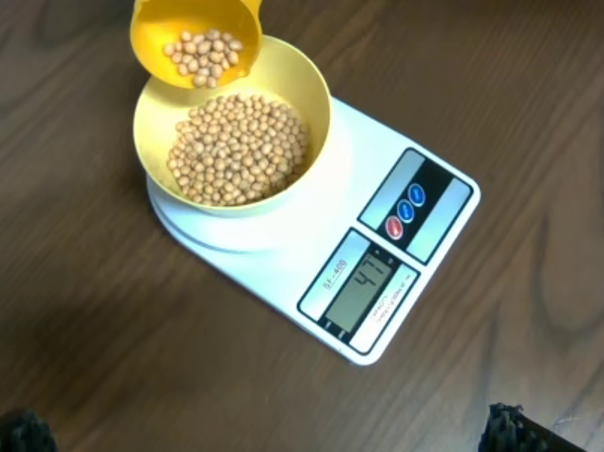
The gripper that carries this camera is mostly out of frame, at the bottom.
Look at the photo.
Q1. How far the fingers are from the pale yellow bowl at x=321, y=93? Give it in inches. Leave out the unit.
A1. 9.6

